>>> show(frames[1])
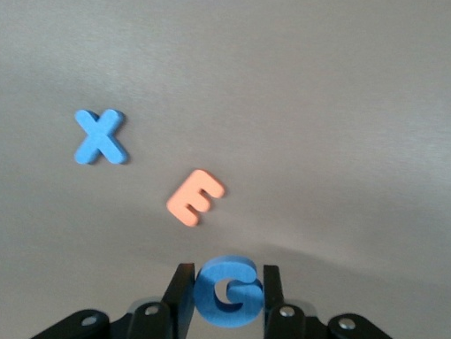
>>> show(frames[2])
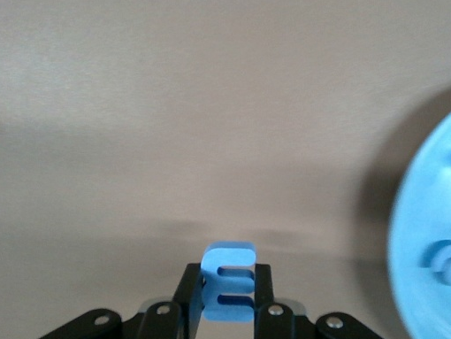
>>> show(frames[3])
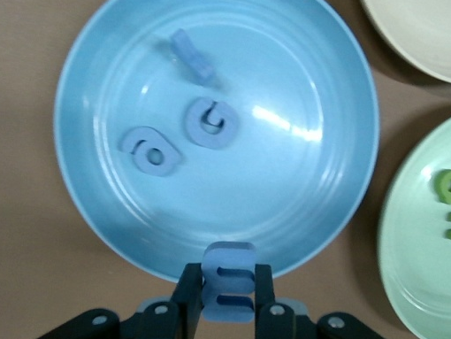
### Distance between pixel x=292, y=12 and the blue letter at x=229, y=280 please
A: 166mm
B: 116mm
A

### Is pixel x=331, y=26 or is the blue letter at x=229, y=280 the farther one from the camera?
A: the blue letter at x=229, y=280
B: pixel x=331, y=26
B

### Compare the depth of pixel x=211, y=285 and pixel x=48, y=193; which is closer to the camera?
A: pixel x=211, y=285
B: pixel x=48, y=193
A

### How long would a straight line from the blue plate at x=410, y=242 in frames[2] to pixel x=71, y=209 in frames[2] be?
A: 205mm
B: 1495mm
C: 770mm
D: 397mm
A

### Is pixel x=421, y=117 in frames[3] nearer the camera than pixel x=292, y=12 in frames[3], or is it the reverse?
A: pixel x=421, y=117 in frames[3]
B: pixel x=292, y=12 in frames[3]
B

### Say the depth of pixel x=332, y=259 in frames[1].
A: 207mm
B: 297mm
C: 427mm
A

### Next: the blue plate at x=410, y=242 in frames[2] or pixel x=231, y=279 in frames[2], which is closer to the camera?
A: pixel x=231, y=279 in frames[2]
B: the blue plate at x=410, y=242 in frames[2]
A

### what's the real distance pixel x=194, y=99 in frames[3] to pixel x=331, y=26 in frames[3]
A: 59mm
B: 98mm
B

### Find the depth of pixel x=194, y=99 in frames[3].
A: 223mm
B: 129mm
A

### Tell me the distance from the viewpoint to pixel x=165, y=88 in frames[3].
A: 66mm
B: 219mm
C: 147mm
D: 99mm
B

